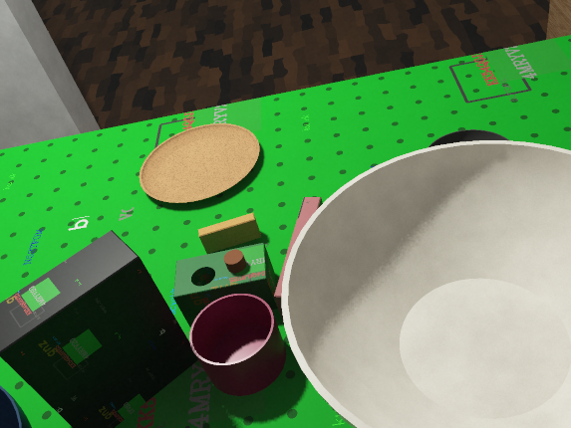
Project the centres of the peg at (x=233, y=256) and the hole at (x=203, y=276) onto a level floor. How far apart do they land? 1.1 inches.
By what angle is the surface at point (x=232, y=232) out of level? 89°.
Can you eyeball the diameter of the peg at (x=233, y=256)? 0.6 inches.
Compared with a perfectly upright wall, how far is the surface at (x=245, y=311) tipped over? 0°.
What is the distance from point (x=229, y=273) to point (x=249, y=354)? 2.6 inches.
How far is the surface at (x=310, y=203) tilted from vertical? 90°.
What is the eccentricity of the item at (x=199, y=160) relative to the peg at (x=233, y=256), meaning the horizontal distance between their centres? 7.8 inches.
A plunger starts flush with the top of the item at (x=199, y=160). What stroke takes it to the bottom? 0.3 inches.
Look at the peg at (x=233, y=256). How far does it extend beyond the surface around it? 0.4 inches.
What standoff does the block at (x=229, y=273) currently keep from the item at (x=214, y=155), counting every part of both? 4.2 inches.
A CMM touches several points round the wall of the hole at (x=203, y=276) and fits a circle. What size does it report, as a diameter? 0.8 inches.
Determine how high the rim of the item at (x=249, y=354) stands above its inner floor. 1.5 inches.
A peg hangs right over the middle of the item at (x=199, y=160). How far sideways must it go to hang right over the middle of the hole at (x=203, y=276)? 7.8 inches.
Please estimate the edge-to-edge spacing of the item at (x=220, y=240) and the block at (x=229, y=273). 1.5 inches.
